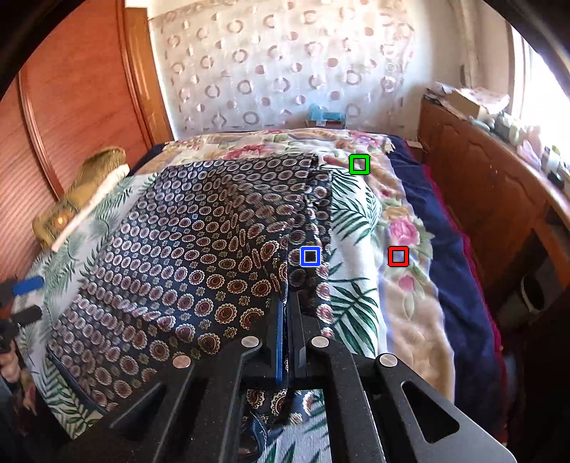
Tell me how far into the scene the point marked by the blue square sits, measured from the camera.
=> 6.0 inches
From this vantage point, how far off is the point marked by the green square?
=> 33.6 inches
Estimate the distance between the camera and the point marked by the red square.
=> 20.2 inches
